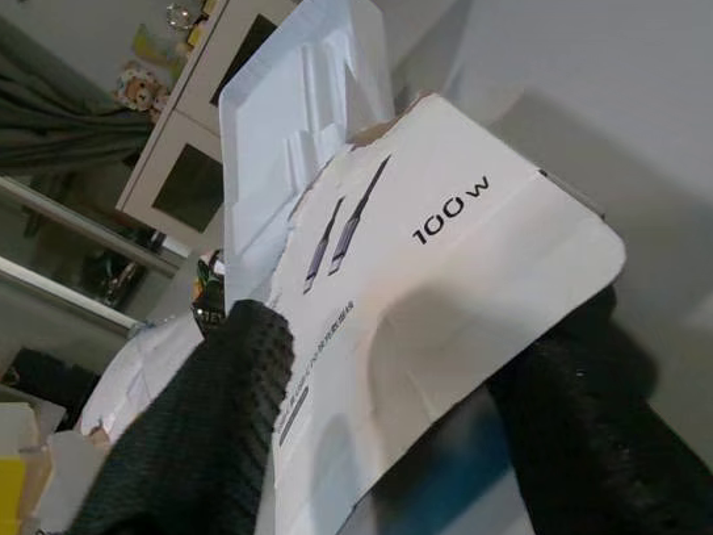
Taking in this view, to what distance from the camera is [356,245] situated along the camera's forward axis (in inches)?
5.76

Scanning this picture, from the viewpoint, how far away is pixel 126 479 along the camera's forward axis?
2.42 inches

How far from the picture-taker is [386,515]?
0.128m

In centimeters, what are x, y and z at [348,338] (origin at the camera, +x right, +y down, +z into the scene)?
(-0.2, 1.7, 13.0)

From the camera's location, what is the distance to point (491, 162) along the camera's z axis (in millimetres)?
107

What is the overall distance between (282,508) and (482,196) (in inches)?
3.52

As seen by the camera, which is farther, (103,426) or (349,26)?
(103,426)

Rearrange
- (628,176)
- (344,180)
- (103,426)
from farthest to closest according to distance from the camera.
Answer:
1. (103,426)
2. (344,180)
3. (628,176)

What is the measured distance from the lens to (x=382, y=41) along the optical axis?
0.900 feet

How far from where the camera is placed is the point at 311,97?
239 mm

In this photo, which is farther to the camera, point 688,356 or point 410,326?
point 410,326

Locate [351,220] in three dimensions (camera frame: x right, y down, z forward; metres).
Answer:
(-0.002, -0.014, 0.159)

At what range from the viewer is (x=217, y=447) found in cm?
6.6

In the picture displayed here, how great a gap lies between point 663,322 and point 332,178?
0.409ft

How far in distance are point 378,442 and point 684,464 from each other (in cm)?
5.6

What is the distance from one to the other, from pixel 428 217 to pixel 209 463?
0.072 meters

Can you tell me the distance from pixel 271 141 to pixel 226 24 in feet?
2.886

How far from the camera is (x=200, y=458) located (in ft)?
0.209

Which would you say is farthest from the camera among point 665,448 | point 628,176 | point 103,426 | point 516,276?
point 103,426

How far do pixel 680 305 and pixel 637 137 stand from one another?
5.0 centimetres

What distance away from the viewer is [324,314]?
149 mm

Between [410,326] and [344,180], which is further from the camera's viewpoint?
[344,180]

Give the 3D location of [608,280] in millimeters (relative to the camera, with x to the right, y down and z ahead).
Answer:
(36, 2, 75)
